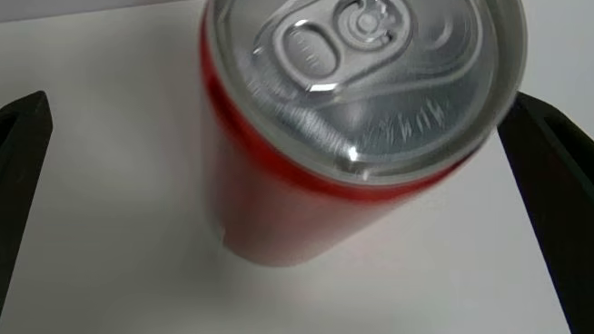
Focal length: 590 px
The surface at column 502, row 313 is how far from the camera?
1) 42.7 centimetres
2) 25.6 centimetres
2
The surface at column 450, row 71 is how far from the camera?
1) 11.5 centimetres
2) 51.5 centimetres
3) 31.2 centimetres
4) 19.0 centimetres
1
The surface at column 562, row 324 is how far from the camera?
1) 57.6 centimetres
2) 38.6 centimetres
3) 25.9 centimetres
3
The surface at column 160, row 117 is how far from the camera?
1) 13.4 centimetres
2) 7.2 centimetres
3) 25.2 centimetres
3
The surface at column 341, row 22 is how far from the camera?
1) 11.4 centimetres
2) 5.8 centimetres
1
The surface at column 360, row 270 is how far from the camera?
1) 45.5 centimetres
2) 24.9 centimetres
2
